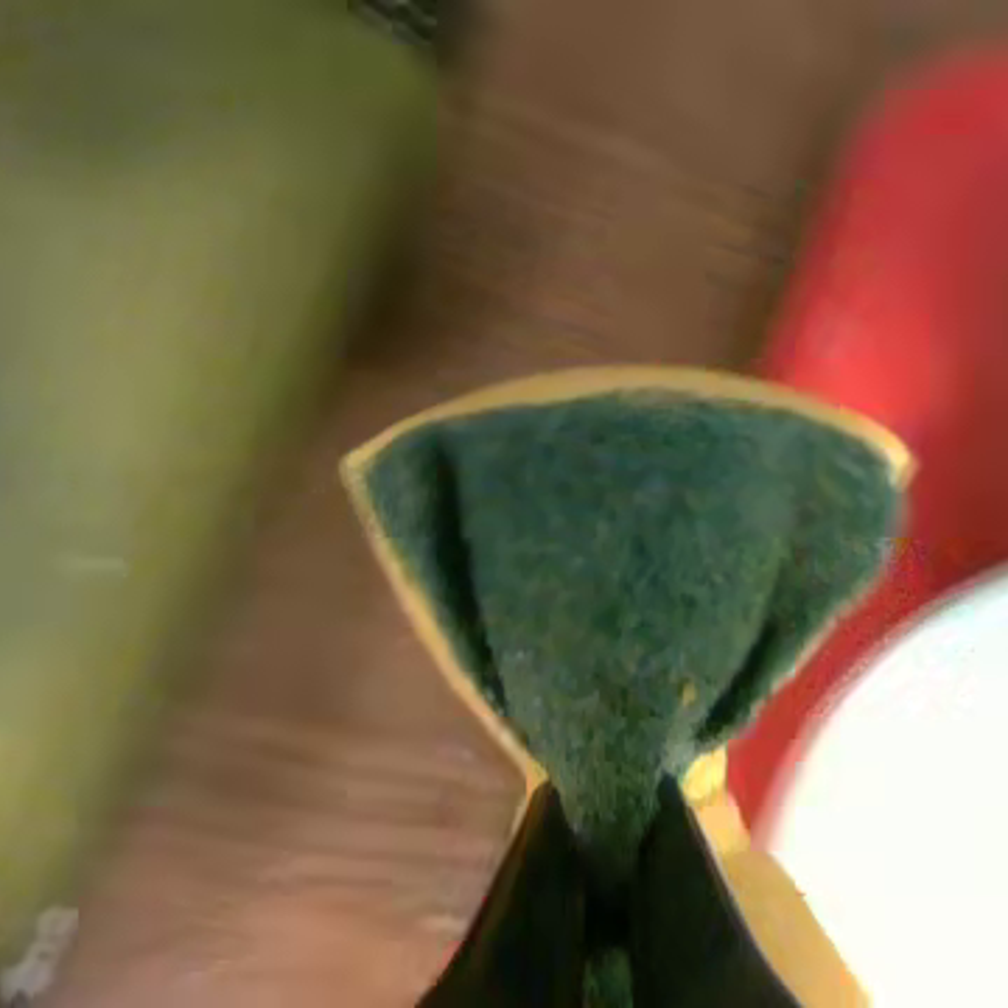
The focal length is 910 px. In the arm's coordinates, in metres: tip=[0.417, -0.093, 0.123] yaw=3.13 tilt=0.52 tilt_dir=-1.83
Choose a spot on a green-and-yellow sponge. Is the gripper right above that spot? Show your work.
Green-and-yellow sponge: at (631, 561)
Going straight down, the gripper lands at: (541, 668)
Error right in the image ≈ 0.001 m
Error up in the image ≈ 0.028 m
Image right, in the arm's axes = (cos(yaw), sin(yaw)) = (cos(3.13), sin(3.13)) = (-1.000, 0.012)
Image up, in the arm's axes = (-sin(yaw), cos(yaw)) = (-0.012, -1.000)
Move = error right · image right + error up · image up = 0.001 · (-1.000, 0.012) + 0.028 · (-0.012, -1.000) = (-0.001, -0.028) m
Target = tip + move = (0.417, -0.093) + (-0.001, -0.028) = (0.416, -0.121) m
Length of the move = √((-0.001)² + (-0.028)²) = 0.028 m
Lined up (within 0.02 m)? 0.028 ≥ 0.02, so no
